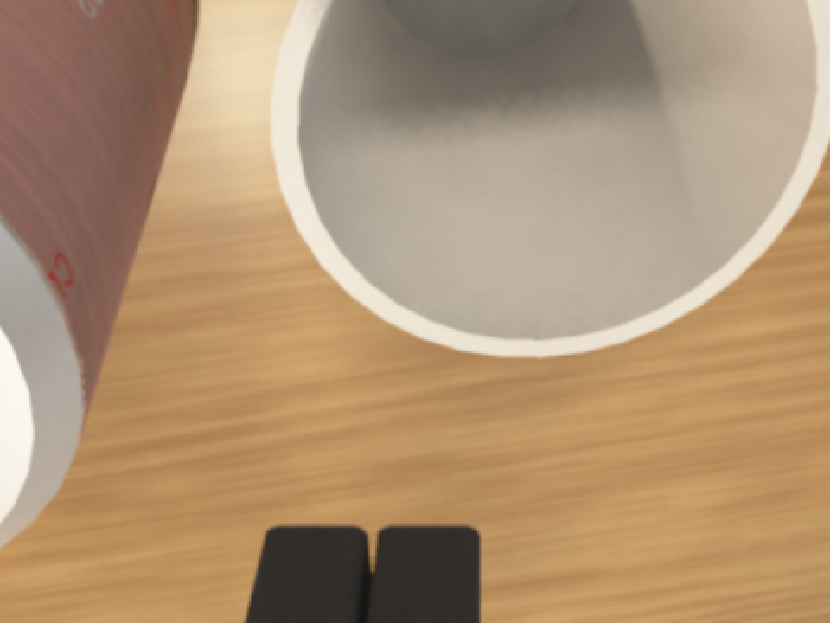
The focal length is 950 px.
TCP-closest the spot at pixel (590, 407) or the cup: The cup
forward distance from the gripper tips along the approach axis to the spot at pixel (746, 500): 143 millimeters
the spot at pixel (746, 500) horizontal side vs hand: Right
